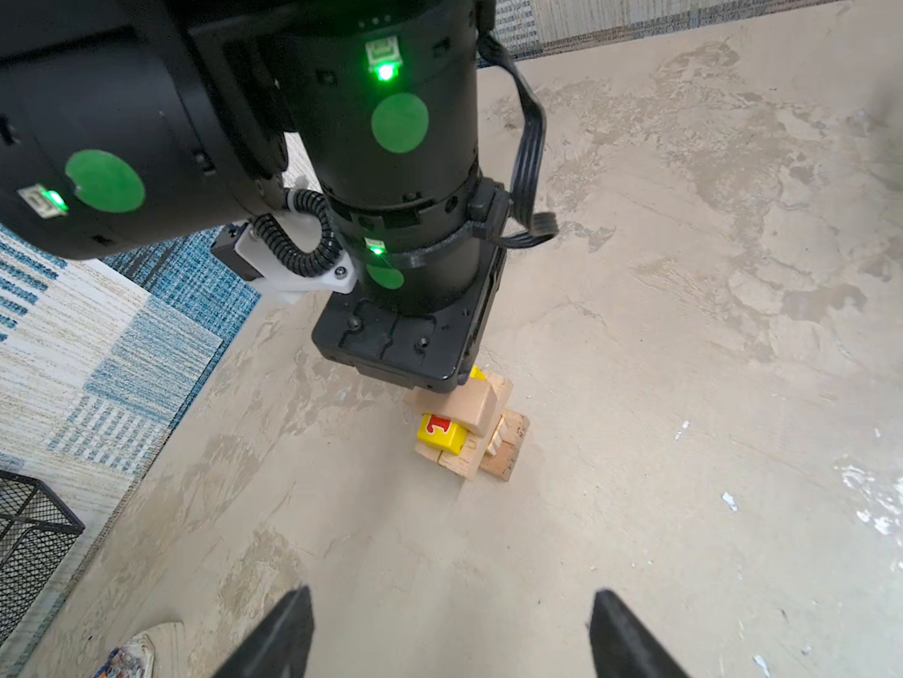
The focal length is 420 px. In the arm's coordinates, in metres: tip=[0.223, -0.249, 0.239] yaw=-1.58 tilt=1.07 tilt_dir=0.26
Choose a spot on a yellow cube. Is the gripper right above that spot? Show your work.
Yellow cube: at (442, 433)
Where the gripper would land: (599, 590)
Error right in the image ≈ -0.081 m
Error up in the image ≈ 0.089 m
Image right, in the arm's axes = (cos(yaw), sin(yaw)) = (cos(-1.58), sin(-1.58)) = (-0.009, -1.000)
Image up, in the arm's axes = (-sin(yaw), cos(yaw)) = (1.000, -0.009)
Move = error right × image right + error up × image up = -0.081 × (-0.009, -1.000) + 0.089 × (1.000, -0.009) = (0.090, 0.080) m
Target = tip + move = (0.223, -0.249) + (0.090, 0.080) = (0.313, -0.169) m
Length of the move = √(0.090² + 0.080²) = 0.120 m
Lined up (within 0.02 m)? 0.120 ≥ 0.02, so no
